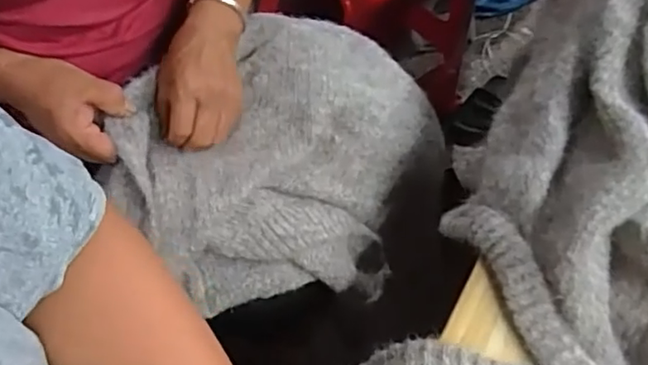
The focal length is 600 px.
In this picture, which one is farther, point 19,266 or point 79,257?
point 79,257

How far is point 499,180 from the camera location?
19.25 inches

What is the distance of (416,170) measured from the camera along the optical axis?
62.1 cm

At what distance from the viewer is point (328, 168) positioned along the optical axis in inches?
23.12

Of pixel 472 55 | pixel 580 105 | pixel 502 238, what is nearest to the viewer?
pixel 502 238

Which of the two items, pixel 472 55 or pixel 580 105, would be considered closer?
pixel 580 105

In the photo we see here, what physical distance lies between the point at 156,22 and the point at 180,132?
0.481ft

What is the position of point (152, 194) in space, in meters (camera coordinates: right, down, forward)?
(-0.144, 0.010, 0.489)

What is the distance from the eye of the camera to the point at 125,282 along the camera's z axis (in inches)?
12.02

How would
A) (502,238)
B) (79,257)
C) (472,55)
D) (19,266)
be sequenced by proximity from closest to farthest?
(19,266), (79,257), (502,238), (472,55)

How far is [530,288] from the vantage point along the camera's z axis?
43.7 centimetres

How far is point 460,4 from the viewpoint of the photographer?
151.6 cm

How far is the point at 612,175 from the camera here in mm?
436

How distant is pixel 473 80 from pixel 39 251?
4.680 feet

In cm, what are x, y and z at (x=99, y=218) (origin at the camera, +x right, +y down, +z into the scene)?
(-12.3, 2.0, 31.5)

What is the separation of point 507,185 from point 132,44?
368 mm

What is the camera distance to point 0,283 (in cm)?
26.9

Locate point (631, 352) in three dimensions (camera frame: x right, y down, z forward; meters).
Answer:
(0.201, 0.112, 0.429)

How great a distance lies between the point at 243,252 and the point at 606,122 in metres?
0.303

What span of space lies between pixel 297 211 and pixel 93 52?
24.2 cm

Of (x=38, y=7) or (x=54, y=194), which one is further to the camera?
(x=38, y=7)

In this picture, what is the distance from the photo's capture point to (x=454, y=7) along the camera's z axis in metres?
1.524

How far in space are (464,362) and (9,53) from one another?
420 millimetres
